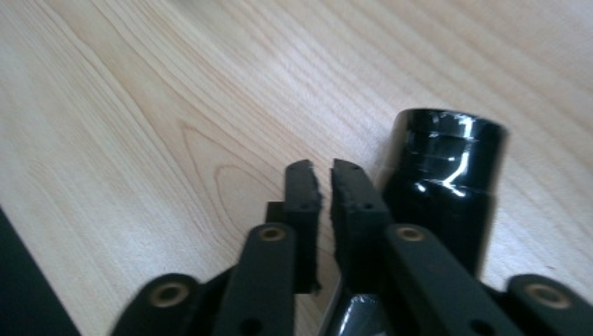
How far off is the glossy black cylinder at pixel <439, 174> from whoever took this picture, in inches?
3.7 in
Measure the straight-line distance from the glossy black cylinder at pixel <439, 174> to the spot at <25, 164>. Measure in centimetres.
20.1 cm
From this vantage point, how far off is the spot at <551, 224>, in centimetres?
12.0 cm
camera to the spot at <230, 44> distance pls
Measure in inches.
6.1 in
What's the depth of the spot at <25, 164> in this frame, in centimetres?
16.2 cm
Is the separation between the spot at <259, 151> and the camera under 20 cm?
yep
